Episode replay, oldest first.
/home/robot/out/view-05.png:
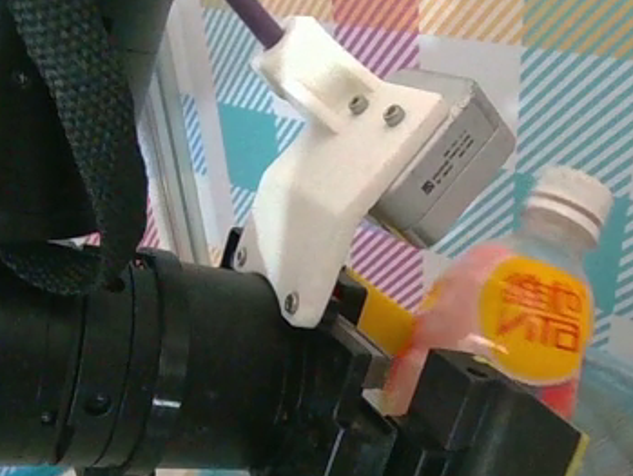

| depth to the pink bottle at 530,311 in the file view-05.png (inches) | 8.2 |
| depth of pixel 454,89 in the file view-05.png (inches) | 7.5 |
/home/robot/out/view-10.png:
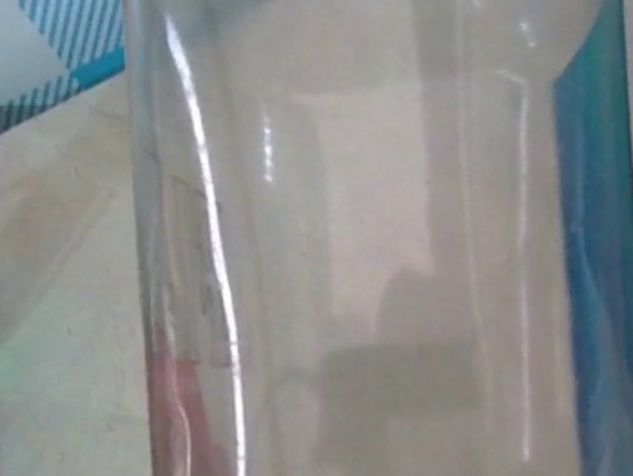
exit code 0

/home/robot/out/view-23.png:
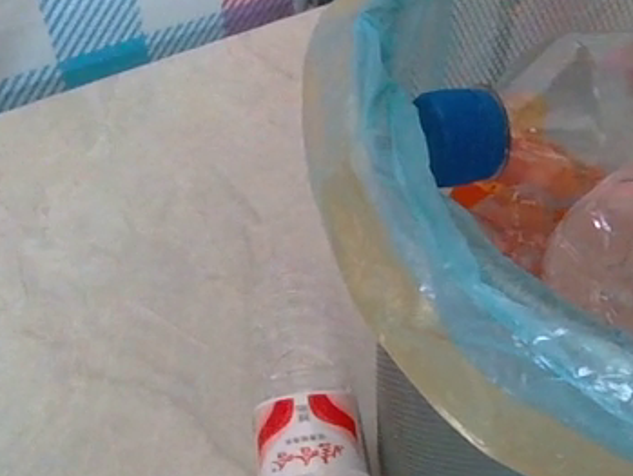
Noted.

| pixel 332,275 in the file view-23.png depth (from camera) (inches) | 20.7 |
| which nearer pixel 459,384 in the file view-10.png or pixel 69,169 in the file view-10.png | pixel 459,384 in the file view-10.png |
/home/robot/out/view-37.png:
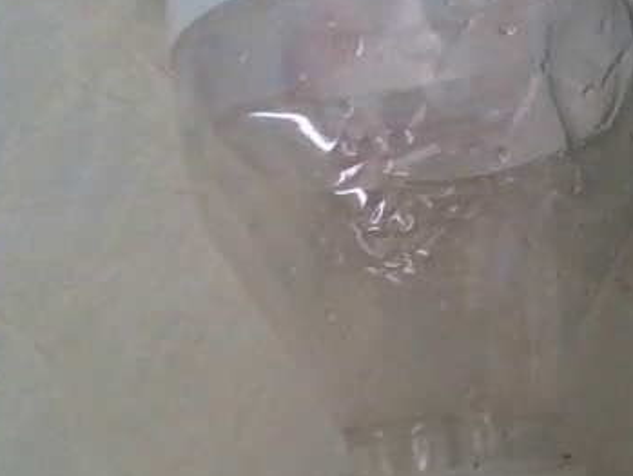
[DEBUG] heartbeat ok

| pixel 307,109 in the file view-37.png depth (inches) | 3.3 |
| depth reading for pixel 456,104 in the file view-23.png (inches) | 8.7 |
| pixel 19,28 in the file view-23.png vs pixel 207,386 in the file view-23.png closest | pixel 207,386 in the file view-23.png |
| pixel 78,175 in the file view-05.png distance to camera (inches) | 5.9 |
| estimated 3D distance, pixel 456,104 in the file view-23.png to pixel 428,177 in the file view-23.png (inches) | 2.1 |
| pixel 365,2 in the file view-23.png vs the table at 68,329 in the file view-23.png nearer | pixel 365,2 in the file view-23.png |
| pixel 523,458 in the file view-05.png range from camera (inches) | 6.9 |
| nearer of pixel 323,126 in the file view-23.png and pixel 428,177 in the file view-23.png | pixel 428,177 in the file view-23.png |
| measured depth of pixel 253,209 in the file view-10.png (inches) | 2.6 |
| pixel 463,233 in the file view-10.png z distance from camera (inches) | 2.4 |
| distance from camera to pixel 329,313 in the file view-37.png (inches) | 3.4 |
